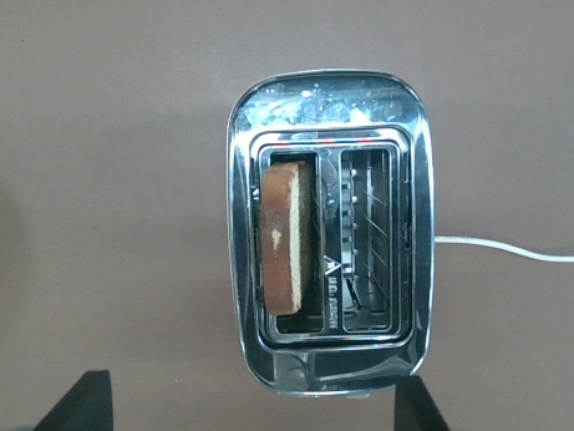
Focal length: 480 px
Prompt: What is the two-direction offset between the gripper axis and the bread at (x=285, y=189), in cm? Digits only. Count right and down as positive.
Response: (0.9, -5.5)

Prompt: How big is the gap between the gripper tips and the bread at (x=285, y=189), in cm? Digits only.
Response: 16.6

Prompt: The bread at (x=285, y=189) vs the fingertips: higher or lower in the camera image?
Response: higher

